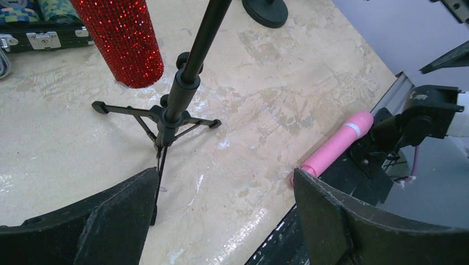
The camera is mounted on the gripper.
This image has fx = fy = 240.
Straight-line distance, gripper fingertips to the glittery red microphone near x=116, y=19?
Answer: Around 10.8cm
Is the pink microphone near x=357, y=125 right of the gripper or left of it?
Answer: Right
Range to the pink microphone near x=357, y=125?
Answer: Around 43.8cm
